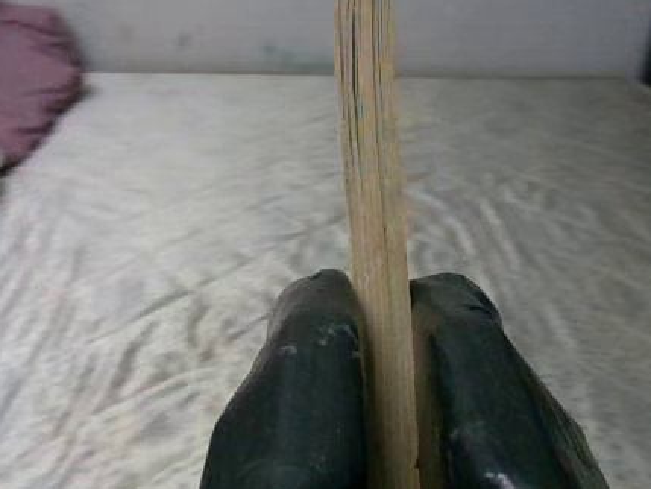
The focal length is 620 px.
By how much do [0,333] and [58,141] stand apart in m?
0.491

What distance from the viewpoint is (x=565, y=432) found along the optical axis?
0.063m

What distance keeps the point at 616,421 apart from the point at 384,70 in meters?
0.566

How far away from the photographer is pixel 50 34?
125.0 centimetres

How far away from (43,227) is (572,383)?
2.213ft

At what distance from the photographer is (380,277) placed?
3.25 inches

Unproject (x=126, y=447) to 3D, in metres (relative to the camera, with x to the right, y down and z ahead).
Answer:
(-0.171, 0.173, 0.526)

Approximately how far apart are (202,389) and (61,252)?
311mm

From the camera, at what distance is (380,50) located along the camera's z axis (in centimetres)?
9.0

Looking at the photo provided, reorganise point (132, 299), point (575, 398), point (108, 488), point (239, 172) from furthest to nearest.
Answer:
1. point (239, 172)
2. point (132, 299)
3. point (575, 398)
4. point (108, 488)

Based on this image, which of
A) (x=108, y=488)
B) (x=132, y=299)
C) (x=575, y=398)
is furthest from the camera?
(x=132, y=299)

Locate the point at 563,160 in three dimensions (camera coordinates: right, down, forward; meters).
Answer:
(0.396, -0.141, 1.030)

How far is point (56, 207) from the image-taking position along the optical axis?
86.6 centimetres

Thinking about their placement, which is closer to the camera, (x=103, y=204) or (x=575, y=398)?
(x=575, y=398)

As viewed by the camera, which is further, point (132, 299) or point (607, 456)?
point (132, 299)

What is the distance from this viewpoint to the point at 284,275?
0.738 meters

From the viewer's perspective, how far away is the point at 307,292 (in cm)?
8.3

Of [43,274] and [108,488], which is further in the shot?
[43,274]

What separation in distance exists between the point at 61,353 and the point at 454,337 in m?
0.625

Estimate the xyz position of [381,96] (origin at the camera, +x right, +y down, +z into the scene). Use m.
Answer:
(0.008, -0.021, 0.089)

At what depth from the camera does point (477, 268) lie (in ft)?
2.494

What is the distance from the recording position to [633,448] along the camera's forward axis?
1.742 ft

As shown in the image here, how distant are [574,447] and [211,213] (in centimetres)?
81.8
